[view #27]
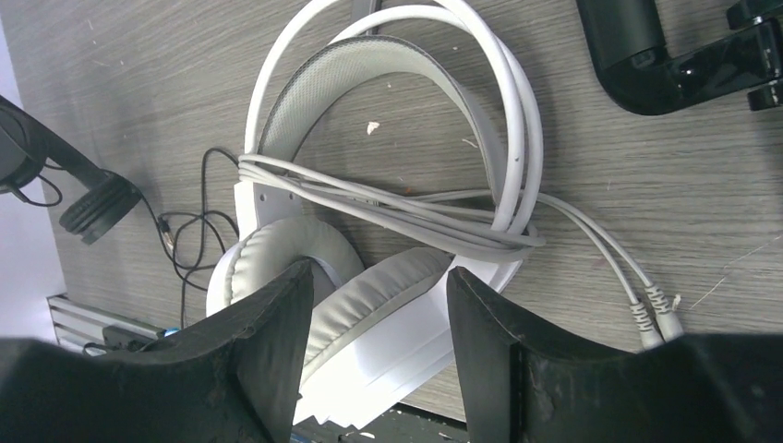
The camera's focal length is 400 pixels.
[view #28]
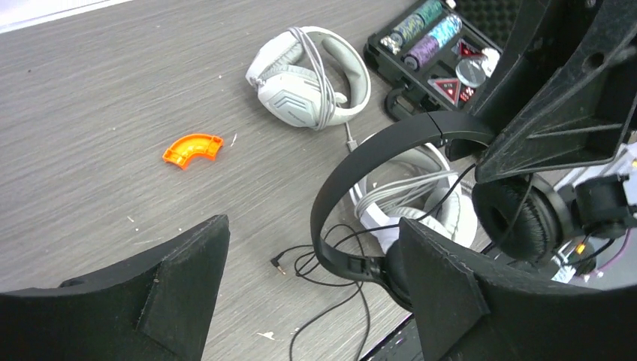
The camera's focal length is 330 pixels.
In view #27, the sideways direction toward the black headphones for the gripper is left.
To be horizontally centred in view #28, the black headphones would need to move left.
